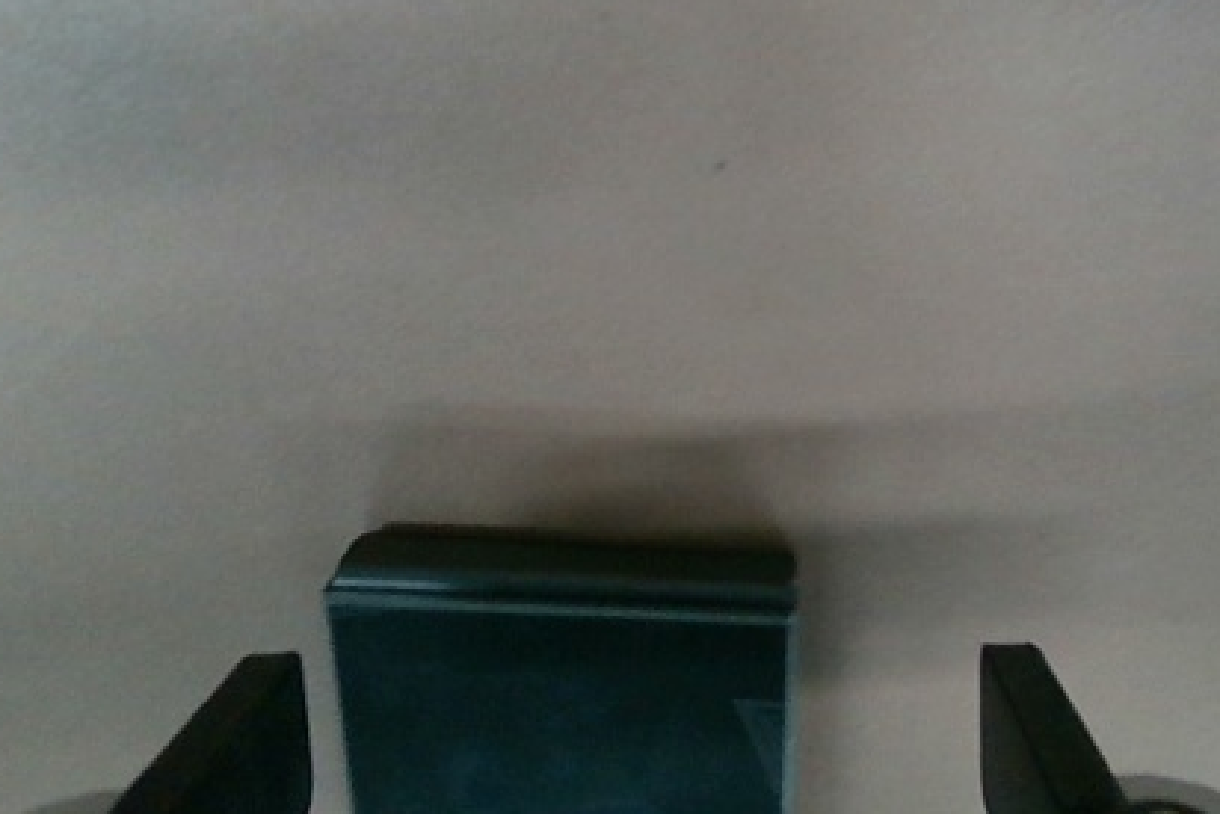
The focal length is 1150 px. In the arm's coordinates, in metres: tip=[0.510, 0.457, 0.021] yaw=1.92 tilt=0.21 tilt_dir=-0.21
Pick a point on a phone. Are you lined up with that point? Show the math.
Phone: pixel (561, 738)
Where the gripper would land: (648, 657)
Error right in the picture ≈ -0.014 m
Error up in the picture ≈ -0.015 m
Picture right, in the arm's axes = (cos(yaw), sin(yaw)) = (cos(1.92), sin(1.92)) = (-0.342, 0.940)
Picture up, in the arm's axes = (-sin(yaw), cos(yaw)) = (-0.940, -0.342)
Move = error right × picture right + error up × picture up = -0.014 × (-0.342, 0.940) + (-0.015) × (-0.940, -0.342) = (0.019, -0.008) m
Goal = tip + move = (0.510, 0.457) + (0.019, -0.008) = (0.529, 0.449) m
Distance to move = √(0.019² + (-0.008)²) = 0.021 m
Lined up (within 0.02 m)? 0.021 ≥ 0.02, so no
